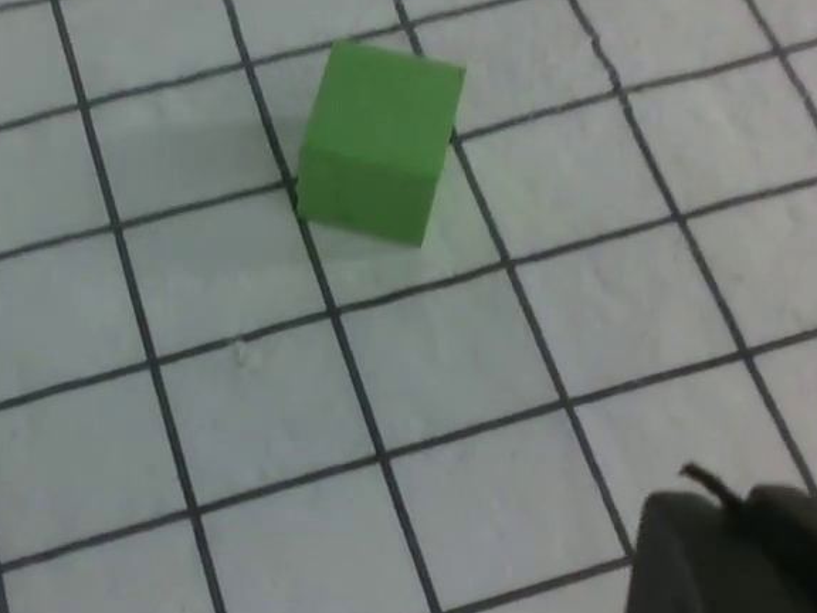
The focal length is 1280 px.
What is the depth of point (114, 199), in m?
0.34
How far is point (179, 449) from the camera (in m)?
0.31
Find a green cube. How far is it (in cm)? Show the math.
Position in the image: (383, 111)
Endpoints: (355, 230), (396, 53)
Apparent span = √((396 - 355)² + (230 - 53)²) = 182 px
Actual span ≈ 4.7 cm
Depth = focal length × actual span / apparent span = 1280 × 4.7 / 182 = 33.1 cm
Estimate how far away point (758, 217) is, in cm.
33.6
